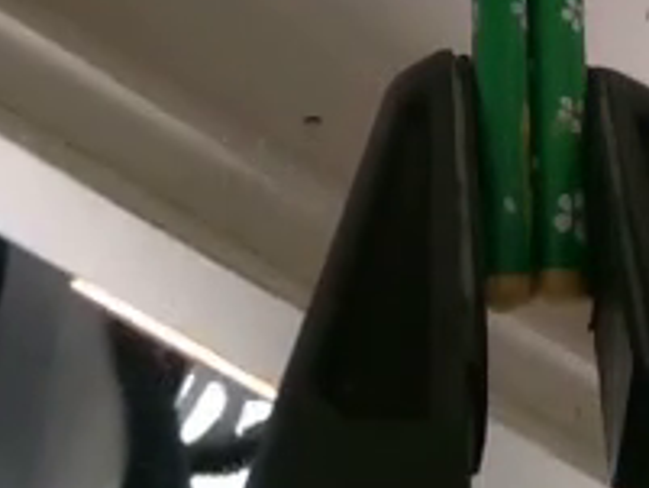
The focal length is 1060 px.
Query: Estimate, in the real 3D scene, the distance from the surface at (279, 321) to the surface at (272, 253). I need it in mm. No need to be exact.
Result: About 34 millimeters, straight-line.
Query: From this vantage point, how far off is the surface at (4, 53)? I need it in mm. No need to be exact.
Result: Approximately 254 millimeters.
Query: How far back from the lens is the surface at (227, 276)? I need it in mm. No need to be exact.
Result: 231 millimeters from the camera.
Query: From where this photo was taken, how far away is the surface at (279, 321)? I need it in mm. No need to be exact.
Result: The surface at (279, 321) sits about 229 millimeters away.
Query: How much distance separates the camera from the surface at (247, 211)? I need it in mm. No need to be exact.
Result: Approximately 264 millimeters.
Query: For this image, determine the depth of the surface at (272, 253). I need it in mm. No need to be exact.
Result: Close to 260 millimeters.
